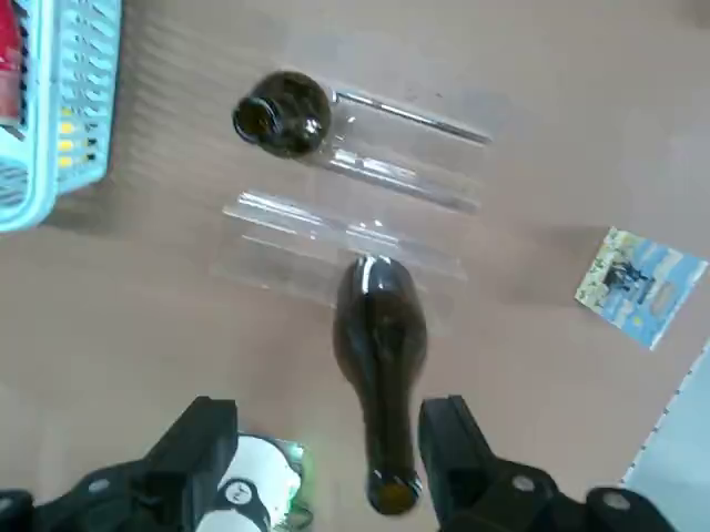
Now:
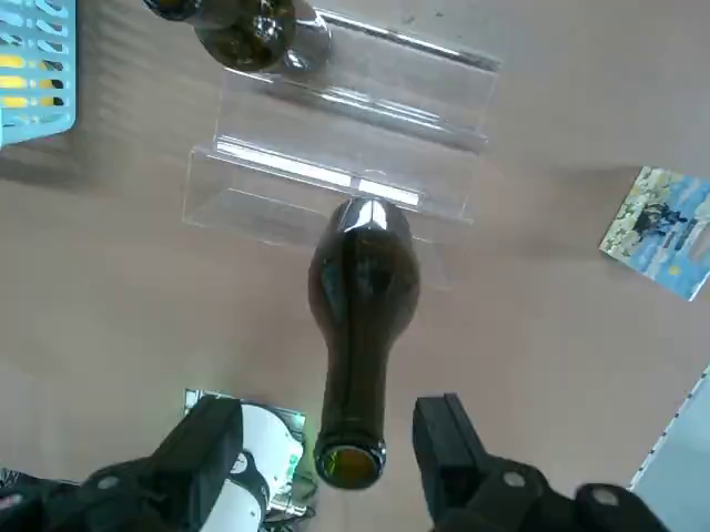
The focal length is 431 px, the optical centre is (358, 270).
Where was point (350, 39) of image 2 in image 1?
[359, 112]
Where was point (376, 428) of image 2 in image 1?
[408, 463]
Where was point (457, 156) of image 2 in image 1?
[451, 215]
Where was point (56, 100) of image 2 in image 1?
[91, 156]
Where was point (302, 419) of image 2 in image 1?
[300, 450]
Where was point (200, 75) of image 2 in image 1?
[224, 137]
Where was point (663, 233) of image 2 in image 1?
[628, 288]
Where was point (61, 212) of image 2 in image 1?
[83, 253]
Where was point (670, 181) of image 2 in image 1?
[633, 242]
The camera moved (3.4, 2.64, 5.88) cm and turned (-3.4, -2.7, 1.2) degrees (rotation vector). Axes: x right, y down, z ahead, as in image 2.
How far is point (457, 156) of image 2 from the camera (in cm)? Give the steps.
Same point in image 1: (451, 215)
Lens distortion: small
Without the rotation = (451, 215) rotated by (3.4, 2.7, -1.2) degrees = (472, 186)
Shift in y = 186 - 156 = 30 px
Pixels from centre = 186 - 270 = -84 px
Depth = (focal length * move down - pixels from centre * move ahead) / shift = (431 * 2.64 - (-84) * 5.88) / 30 = (1137.84 - (-493.92)) / 30 = 1631.76 / 30 = 54.4 cm
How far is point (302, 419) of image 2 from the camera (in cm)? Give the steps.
Same point in image 1: (300, 450)
Lens distortion: small
Without the rotation = (300, 450) rotated by (3.4, 2.7, -1.2) degrees = (325, 421)
Shift in x = 325 - 302 = 23 px
Pixels from centre = 325 - 358 = -33 px
Depth = (focal length * move right - pixels from centre * move ahead) / shift = (431 * 3.4 - (-33) * 5.88) / 23 = (1465.4 - (-194.04)) / 23 = 1659.44 / 23 = 72.1 cm
